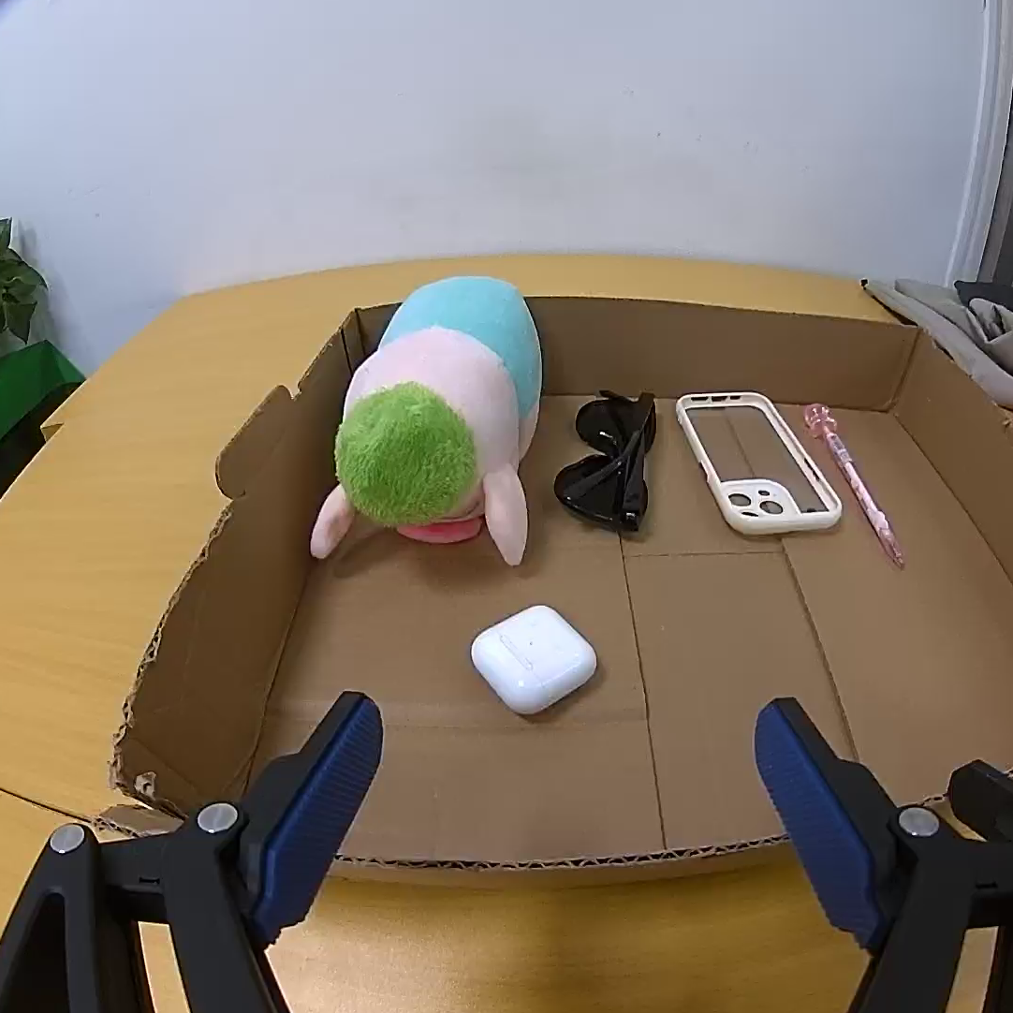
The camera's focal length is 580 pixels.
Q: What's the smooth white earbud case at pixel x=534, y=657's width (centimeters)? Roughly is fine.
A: The smooth white earbud case at pixel x=534, y=657: about 4 centimeters.
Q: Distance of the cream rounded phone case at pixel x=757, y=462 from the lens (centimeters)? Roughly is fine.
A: It's about 37 centimeters away.
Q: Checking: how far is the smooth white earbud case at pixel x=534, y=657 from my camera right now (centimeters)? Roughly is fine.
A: It's 23 centimeters away.
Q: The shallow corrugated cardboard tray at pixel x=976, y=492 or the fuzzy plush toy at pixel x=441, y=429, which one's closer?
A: The fuzzy plush toy is the nearer one.
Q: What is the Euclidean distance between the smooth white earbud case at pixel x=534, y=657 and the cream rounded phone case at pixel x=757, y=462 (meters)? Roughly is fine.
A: Best guess: 0.23 meters.
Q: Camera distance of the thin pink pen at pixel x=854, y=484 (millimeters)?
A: Maybe 348 millimeters.
